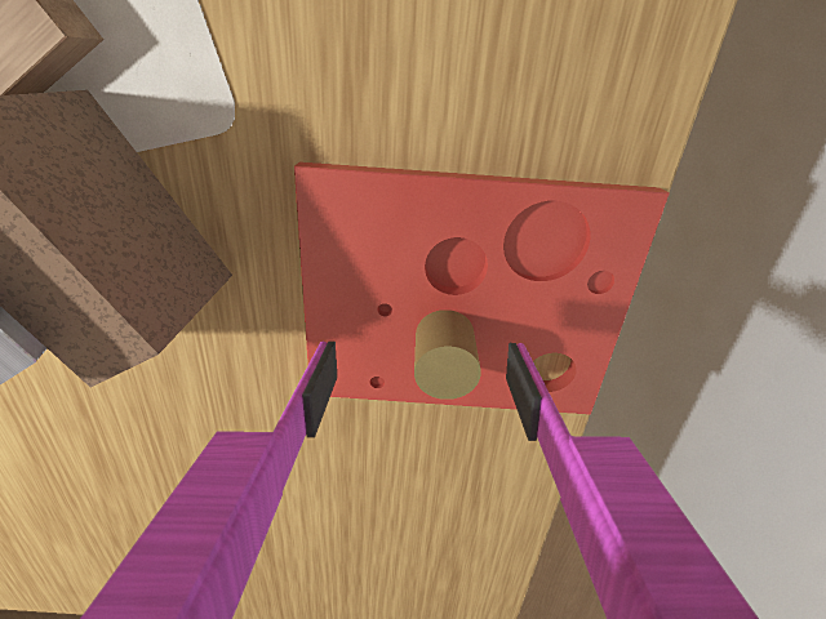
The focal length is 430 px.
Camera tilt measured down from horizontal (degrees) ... 61
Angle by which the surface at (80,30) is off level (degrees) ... 90
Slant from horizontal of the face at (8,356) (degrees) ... 37
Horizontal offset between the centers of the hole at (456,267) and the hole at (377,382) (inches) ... 3
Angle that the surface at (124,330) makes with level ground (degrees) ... 1
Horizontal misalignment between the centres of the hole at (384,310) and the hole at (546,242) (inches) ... 3
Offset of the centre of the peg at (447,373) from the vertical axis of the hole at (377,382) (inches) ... 2
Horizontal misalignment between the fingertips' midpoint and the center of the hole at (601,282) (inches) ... 3
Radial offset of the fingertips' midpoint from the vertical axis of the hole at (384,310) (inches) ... 1
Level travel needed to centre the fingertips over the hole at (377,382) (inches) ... 3
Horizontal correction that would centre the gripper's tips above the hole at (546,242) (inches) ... 2
